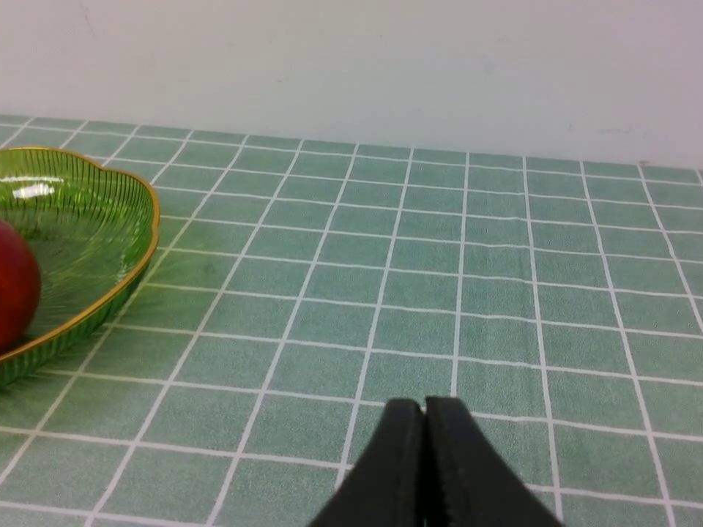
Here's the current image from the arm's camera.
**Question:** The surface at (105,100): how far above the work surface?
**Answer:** Around 2.1 cm

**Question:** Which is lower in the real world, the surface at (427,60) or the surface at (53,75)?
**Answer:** The surface at (53,75)

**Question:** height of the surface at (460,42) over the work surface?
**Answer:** Around 9.7 cm

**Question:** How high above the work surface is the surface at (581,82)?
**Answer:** Around 7.2 cm

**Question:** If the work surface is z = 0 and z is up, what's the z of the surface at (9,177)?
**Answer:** Around 2.4 cm

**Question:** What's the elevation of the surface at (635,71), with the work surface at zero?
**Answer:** Around 8.5 cm

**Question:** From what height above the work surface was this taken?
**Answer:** Around 25.1 cm

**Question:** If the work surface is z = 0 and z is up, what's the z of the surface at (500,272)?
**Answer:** Around 0.0 cm

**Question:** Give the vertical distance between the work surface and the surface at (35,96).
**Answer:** Around 1.9 cm

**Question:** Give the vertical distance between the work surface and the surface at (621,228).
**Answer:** Around 0.0 cm

